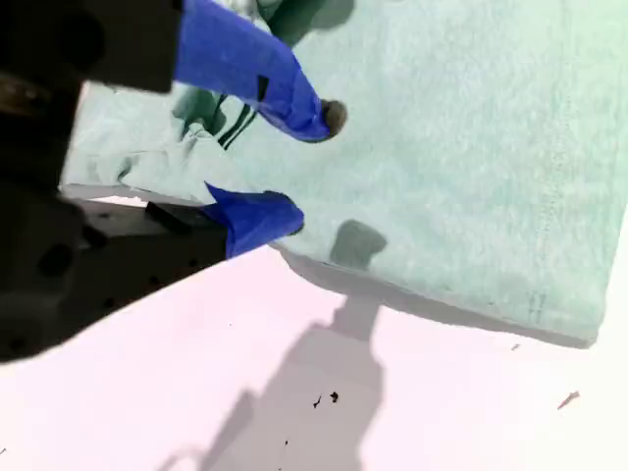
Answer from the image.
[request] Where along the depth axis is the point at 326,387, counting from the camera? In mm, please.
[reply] 137 mm
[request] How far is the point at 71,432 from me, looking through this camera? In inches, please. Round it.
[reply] 7 in
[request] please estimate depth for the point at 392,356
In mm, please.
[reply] 132 mm
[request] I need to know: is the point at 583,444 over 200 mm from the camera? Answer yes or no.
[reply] no
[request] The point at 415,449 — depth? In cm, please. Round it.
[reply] 12 cm
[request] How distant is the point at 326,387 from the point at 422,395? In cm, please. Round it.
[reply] 3 cm
